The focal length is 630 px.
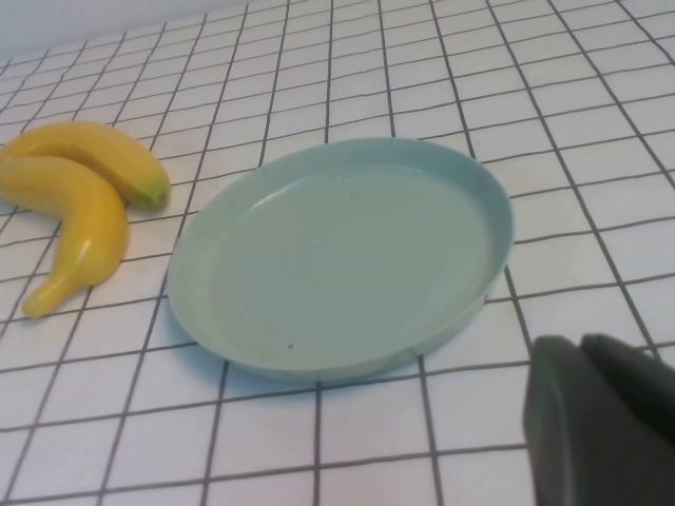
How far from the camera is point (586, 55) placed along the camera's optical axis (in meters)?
0.460

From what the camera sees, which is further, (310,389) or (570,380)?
(310,389)

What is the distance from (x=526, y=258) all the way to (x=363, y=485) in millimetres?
142

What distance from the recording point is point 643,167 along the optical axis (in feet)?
1.154

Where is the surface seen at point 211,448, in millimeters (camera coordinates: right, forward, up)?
(-50, 272, -81)

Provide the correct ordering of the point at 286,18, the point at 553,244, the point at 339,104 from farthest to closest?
1. the point at 286,18
2. the point at 339,104
3. the point at 553,244

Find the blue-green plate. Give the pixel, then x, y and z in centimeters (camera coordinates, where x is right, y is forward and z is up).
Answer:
(338, 254), at (0.5, 34.6, 0.3)

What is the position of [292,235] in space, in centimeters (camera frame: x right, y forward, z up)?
(-2.1, 36.7, 1.4)

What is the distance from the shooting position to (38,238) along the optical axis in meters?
0.431

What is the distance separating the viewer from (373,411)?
26.8 centimetres

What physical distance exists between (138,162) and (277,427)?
224 mm

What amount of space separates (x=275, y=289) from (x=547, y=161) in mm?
177

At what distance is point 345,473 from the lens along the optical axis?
24.9 centimetres

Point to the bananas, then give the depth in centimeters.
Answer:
(79,200), 38.9 centimeters

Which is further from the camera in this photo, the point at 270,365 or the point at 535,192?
the point at 535,192

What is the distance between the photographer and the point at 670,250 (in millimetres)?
301

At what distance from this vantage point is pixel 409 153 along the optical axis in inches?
15.24

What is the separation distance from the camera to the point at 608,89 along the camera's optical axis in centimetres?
41.9

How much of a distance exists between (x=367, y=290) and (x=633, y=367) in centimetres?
22.1
